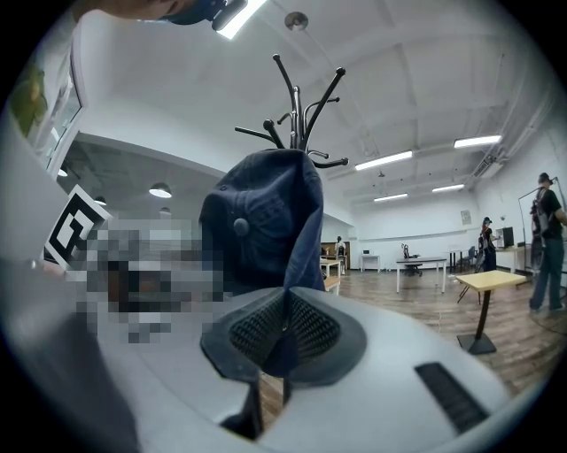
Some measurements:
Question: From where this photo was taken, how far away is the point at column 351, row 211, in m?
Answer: Roughly 5.595 metres

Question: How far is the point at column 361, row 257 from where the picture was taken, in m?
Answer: Roughly 5.321 metres

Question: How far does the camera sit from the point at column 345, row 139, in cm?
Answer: Roughly 263.3 centimetres

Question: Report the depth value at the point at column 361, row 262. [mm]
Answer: Roughly 5348 millimetres

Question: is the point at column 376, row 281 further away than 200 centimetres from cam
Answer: Yes

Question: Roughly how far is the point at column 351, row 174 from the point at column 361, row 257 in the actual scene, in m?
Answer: Roughly 3.599 metres

